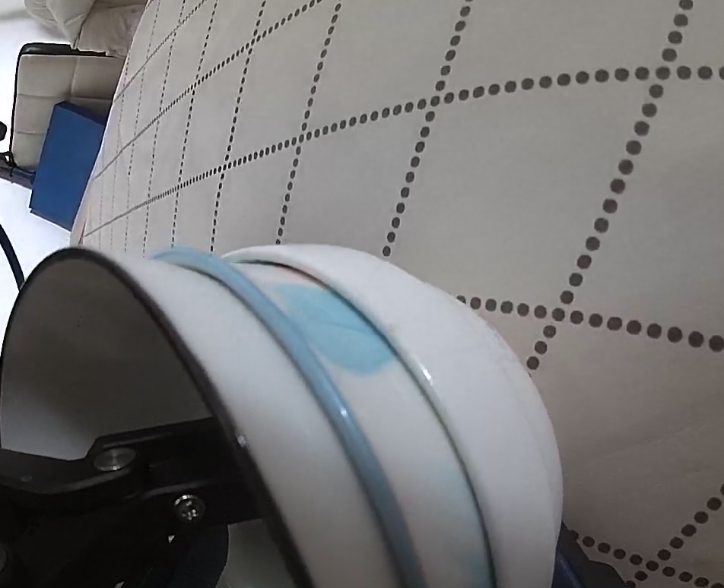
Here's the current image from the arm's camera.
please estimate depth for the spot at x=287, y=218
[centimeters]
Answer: 18 cm
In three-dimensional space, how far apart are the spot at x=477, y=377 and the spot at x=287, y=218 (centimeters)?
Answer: 12 cm
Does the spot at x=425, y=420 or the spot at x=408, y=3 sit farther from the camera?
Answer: the spot at x=408, y=3
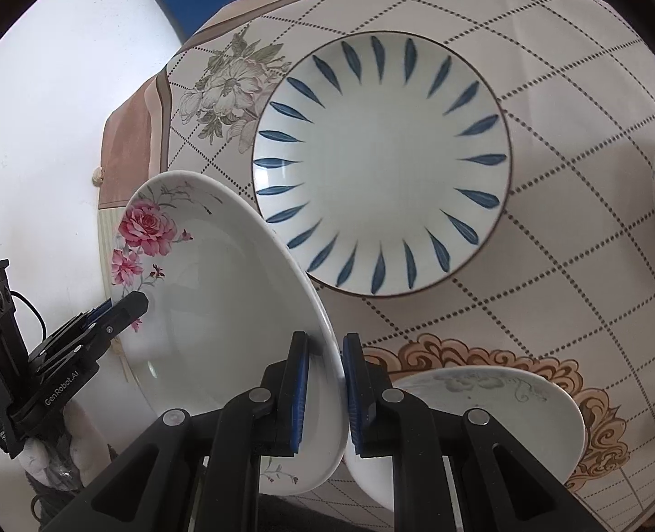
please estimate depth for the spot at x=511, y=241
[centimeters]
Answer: 15 cm
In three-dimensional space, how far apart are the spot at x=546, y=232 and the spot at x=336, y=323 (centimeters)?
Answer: 17 cm
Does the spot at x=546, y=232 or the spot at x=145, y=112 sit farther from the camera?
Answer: the spot at x=145, y=112
